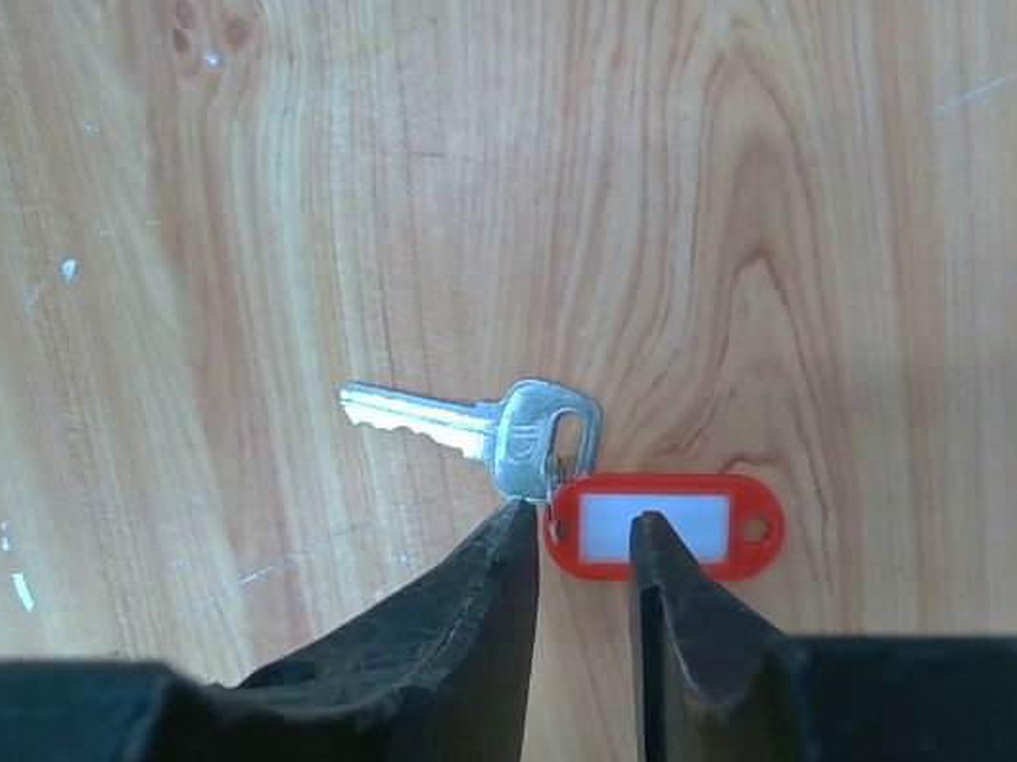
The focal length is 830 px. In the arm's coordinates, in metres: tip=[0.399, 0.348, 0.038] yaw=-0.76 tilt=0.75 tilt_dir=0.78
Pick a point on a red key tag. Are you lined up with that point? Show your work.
Red key tag: at (720, 505)
Where the gripper would land, going straight down: (582, 500)
Error right in the image ≈ 0.029 m
Error up in the image ≈ -0.001 m
Image right, in the arm's axes = (cos(yaw), sin(yaw)) = (cos(-0.76), sin(-0.76)) = (0.725, -0.689)
Image up, in the arm's axes = (-sin(yaw), cos(yaw)) = (0.689, 0.725)
Move = error right · image right + error up · image up = 0.029 · (0.725, -0.689) + (-0.001) · (0.689, 0.725) = (0.020, -0.021) m
Goal = tip + move = (0.399, 0.348) + (0.020, -0.021) = (0.419, 0.327) m
Length of the move = √(0.020² + (-0.021)²) = 0.029 m
Lined up (within 0.02 m)? 0.029 ≥ 0.02, so no
